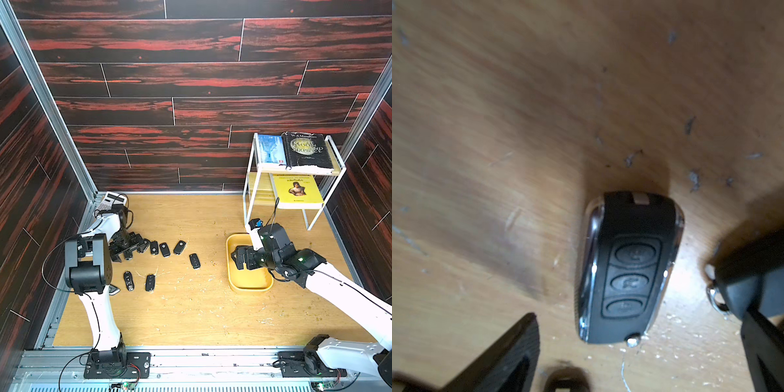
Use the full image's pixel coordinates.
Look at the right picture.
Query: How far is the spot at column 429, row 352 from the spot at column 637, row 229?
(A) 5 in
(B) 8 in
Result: A
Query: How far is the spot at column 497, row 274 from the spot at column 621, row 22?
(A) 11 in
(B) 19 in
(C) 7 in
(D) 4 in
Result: D
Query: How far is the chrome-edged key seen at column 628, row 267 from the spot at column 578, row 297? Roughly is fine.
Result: 1 in
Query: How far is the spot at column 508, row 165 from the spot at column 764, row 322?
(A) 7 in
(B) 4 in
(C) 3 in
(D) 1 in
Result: B
